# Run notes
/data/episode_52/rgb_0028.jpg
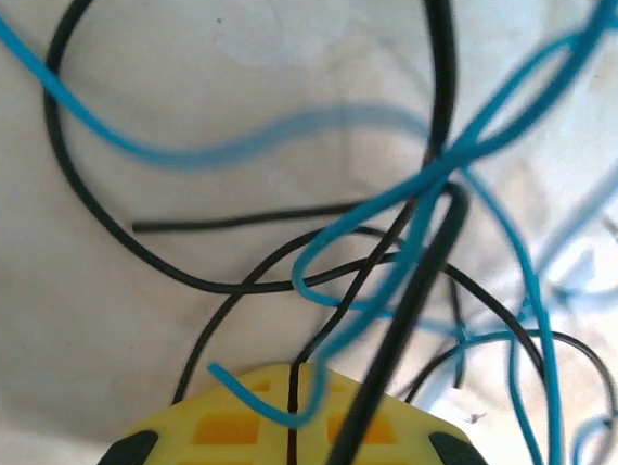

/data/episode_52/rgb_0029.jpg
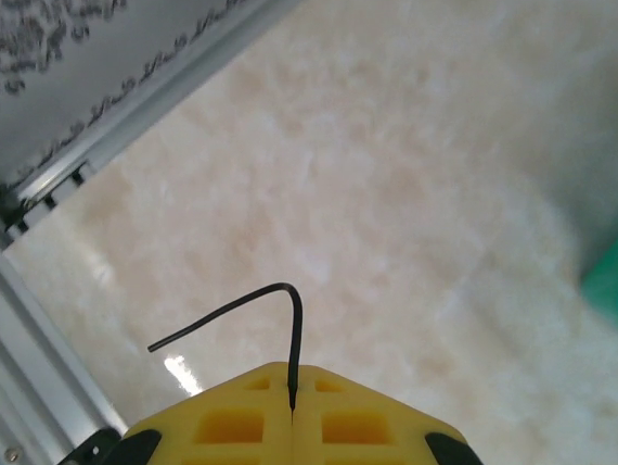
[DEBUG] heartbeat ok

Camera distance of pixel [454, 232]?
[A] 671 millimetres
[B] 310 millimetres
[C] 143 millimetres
[B] 310 millimetres
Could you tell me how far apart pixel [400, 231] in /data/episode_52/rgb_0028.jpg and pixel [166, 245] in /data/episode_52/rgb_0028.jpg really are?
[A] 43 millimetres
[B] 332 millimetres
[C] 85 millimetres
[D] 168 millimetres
[A] 43 millimetres
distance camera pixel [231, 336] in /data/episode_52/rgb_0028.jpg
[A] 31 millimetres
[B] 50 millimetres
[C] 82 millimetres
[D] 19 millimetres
[C] 82 millimetres
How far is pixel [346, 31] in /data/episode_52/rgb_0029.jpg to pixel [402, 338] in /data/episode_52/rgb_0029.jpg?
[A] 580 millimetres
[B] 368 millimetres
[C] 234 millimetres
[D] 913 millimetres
[C] 234 millimetres
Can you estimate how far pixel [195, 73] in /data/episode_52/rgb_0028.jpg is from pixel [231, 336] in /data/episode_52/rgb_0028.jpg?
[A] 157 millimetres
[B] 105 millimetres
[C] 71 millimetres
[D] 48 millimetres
[D] 48 millimetres
